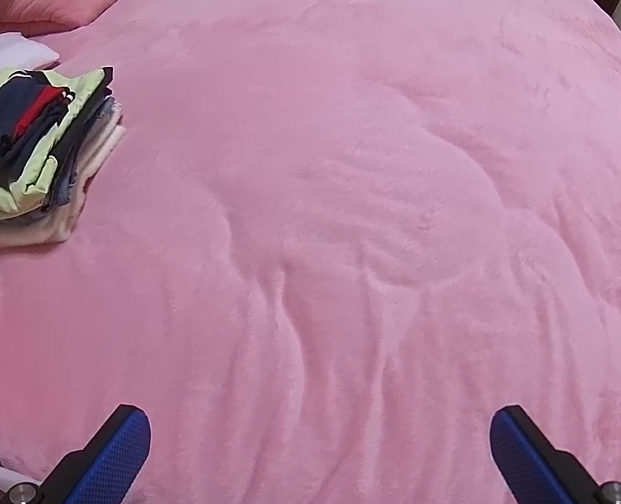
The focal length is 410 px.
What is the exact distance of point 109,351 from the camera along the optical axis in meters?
0.250

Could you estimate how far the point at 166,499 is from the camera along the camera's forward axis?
0.680 feet

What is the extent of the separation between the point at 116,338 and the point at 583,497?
274 mm

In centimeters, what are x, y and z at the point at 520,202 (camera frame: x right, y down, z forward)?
(16.9, -4.4, 29.8)

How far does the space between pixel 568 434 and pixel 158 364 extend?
0.282m

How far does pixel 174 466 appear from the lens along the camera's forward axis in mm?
213

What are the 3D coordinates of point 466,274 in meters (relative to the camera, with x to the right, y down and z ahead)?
(0.110, 0.015, 0.270)

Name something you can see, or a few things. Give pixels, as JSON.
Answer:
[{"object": "pink fleece bed cover", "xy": [398, 199]}]

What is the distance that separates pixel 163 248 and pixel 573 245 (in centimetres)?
31.9

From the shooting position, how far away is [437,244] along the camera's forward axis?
27.9cm

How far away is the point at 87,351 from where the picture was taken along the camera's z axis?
0.819 feet

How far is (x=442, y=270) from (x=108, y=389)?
24.4 centimetres

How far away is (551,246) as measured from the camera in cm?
27.9

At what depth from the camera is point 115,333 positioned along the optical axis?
255mm

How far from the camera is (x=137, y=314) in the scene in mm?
261
